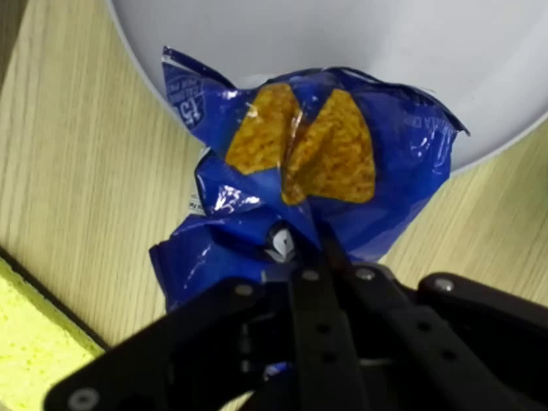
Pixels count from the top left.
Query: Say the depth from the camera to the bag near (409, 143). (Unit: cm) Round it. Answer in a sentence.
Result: The camera depth at the bag near (409, 143) is 15cm.
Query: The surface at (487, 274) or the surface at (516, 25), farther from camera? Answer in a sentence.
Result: Looking at the surface at (487, 274) and the surface at (516, 25), the one further back is the surface at (487, 274).
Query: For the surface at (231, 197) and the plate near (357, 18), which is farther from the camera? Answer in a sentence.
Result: Comparing how far the surface at (231, 197) and the plate near (357, 18) are from the camera, the farther is the plate near (357, 18).
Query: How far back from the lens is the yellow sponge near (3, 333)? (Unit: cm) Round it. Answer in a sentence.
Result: In this image, the depth of the yellow sponge near (3, 333) is roughly 27cm.
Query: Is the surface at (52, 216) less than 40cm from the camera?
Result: yep
